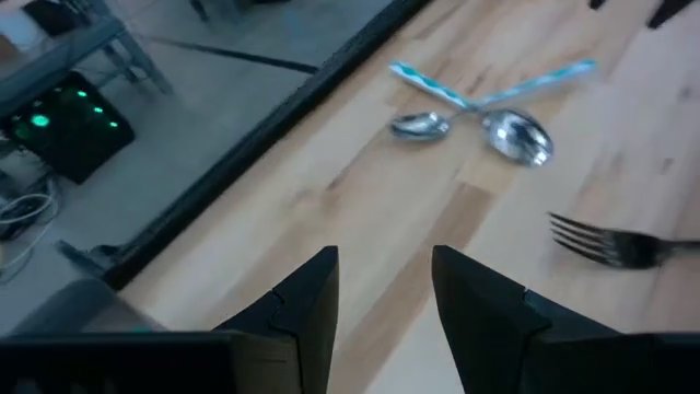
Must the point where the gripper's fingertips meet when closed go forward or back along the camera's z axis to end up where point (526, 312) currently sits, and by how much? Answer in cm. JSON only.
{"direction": "back", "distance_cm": 4.5}

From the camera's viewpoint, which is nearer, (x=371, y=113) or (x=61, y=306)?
(x=61, y=306)

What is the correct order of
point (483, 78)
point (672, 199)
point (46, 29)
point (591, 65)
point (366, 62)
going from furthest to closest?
1. point (46, 29)
2. point (366, 62)
3. point (483, 78)
4. point (591, 65)
5. point (672, 199)

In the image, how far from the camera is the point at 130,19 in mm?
3866

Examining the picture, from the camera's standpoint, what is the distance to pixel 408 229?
26.4 centimetres

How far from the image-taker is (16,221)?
2.06 meters

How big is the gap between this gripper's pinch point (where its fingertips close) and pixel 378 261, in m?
0.15

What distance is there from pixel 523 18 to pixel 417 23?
0.410ft

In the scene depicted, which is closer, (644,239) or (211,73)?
(644,239)

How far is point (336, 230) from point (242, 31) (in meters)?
3.10

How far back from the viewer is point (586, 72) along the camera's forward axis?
0.31 m

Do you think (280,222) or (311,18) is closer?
(280,222)

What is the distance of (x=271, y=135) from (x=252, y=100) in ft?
6.30

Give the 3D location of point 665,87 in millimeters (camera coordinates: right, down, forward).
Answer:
(246, -89, 276)

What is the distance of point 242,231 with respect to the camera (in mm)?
313

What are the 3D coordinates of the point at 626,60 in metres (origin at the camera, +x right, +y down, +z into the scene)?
(0.238, -0.122, 0.306)

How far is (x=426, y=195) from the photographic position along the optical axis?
0.915 feet

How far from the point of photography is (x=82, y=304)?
8.30 inches

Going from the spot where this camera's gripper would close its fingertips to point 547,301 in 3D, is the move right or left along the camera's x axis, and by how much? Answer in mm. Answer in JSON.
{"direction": "right", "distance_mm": 28}

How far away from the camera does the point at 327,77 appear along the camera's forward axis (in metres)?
0.40

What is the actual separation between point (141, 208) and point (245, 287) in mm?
1831

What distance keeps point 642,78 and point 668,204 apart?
13.0cm

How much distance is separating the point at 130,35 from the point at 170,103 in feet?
1.61

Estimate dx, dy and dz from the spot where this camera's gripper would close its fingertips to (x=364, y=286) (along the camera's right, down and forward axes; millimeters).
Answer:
(-2, 40, 136)

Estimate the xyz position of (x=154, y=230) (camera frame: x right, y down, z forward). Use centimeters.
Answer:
(-18.3, 2.8, 32.5)

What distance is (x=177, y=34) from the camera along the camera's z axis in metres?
3.31

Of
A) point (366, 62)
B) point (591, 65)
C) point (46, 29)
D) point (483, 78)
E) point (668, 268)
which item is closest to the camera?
point (668, 268)
